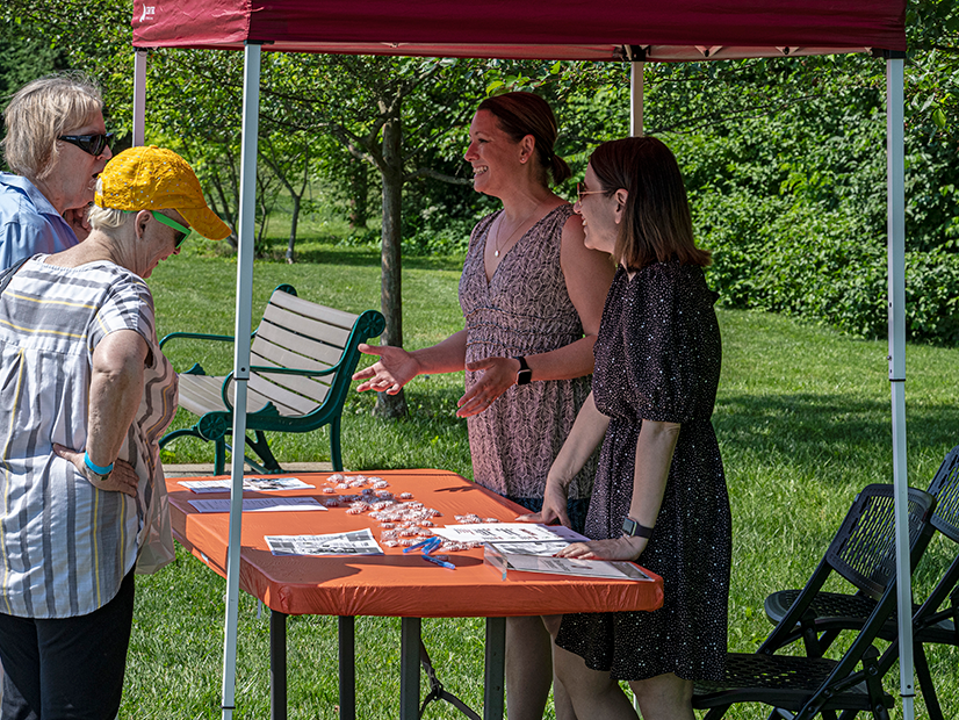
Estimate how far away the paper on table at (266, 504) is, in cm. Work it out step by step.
Edges: (191, 505), (320, 504)
Real span ≈ 37.5 cm
Span in pixels = √((320 − 191)² + (505 − 504)²) = 129 px
Focal length ≈ 1520 px
Depth = focal length × real span / span in pixels = 1520 × 37.5 / 129 = 441.9 cm
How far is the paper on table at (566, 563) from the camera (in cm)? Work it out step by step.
Edges: (485, 557), (648, 578)
Real span ≈ 39.4 cm
Span in pixels = √((648 − 485)² + (578 − 557)²) = 164 px
Depth = focal length × real span / span in pixels = 1520 × 39.4 / 164 = 365.2 cm
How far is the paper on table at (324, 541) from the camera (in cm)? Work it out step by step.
Edges: (269, 547), (376, 541)
Real span ≈ 27.6 cm
Span in pixels = √((376 − 269)² + (547 − 541)²) = 107 px
Depth = focal length × real span / span in pixels = 1520 × 27.6 / 107 = 392.1 cm
